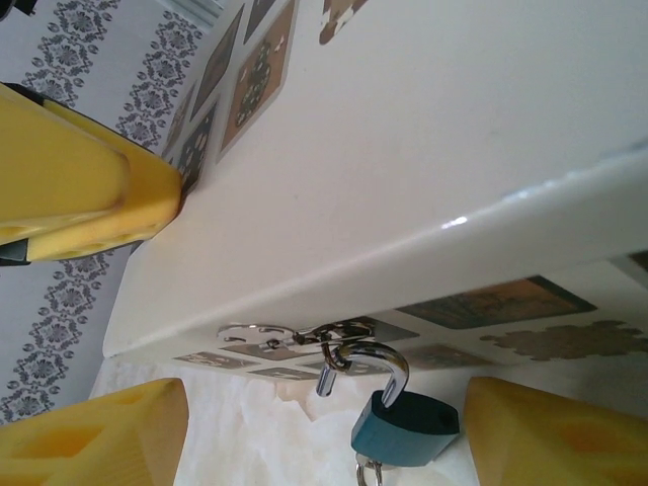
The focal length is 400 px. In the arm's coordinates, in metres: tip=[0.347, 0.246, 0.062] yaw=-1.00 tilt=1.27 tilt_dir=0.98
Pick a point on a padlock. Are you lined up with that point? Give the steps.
Padlock: pixel (403, 429)
Spot straight below the gripper: (394, 411)
Gap right in the image ≈ 0.000 m
Gap up in the image ≈ -0.004 m
Image right, in the arm's axes = (cos(yaw), sin(yaw)) = (cos(-1.00), sin(-1.00)) = (0.540, -0.841)
Image up, in the arm's axes = (-sin(yaw), cos(yaw)) = (0.841, 0.540)
Move = gap right × image right + gap up × image up = 0.000 × (0.540, -0.841) + (-0.004) × (0.841, 0.540) = (-0.003, -0.002) m
Target = tip + move = (0.347, 0.246) + (-0.003, -0.002) = (0.344, 0.244) m
Distance to move = √((-0.003)² + (-0.002)²) = 0.004 m
Lined up (within 0.02 m)? 0.004 < 0.02, so yes
